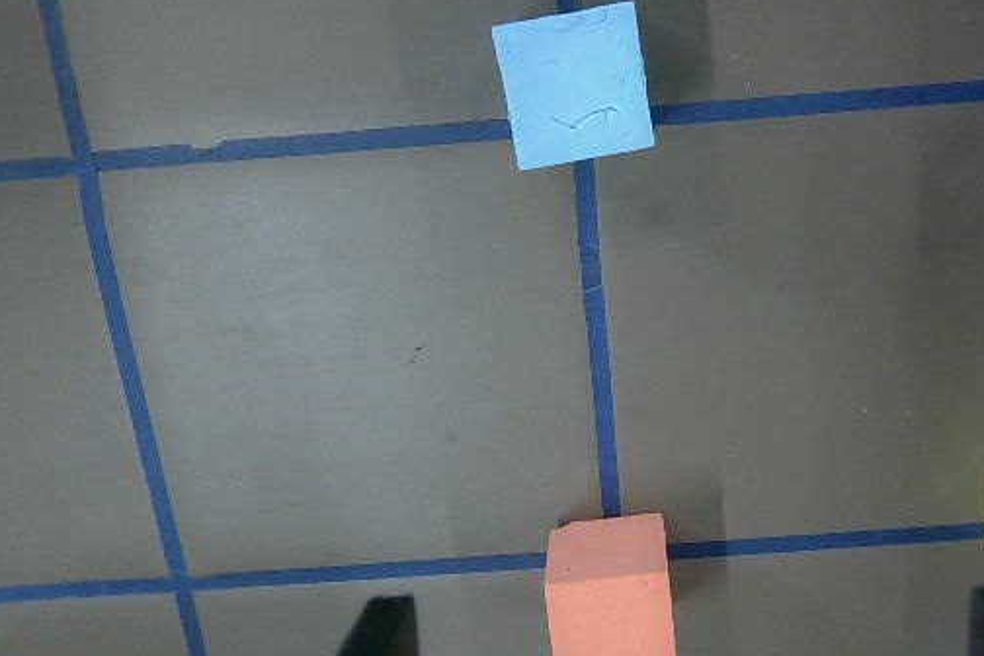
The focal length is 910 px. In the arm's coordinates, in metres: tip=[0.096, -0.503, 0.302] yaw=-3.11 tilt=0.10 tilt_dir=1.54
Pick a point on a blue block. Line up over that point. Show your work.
Blue block: pixel (571, 69)
Where the gripper would land: (648, 271)
Gap right in the picture: about -0.031 m
Gap up in the picture: about 0.099 m
Picture right, in the arm's axes = (cos(yaw), sin(yaw)) = (cos(-3.11), sin(-3.11)) = (-1.000, -0.032)
Picture up, in the arm's axes = (-sin(yaw), cos(yaw)) = (0.032, -1.000)
Move = gap right * picture right + gap up * picture up = -0.031 * (-1.000, -0.032) + 0.099 * (0.032, -1.000) = (0.034, -0.098) m
New position = tip + move = (0.096, -0.503) + (0.034, -0.098) = (0.130, -0.601) m
Distance to move = sqrt(0.034^2 + (-0.098)^2) = 0.104 m
Already lined up (within 0.02 m)? 0.104 >= 0.02, so no
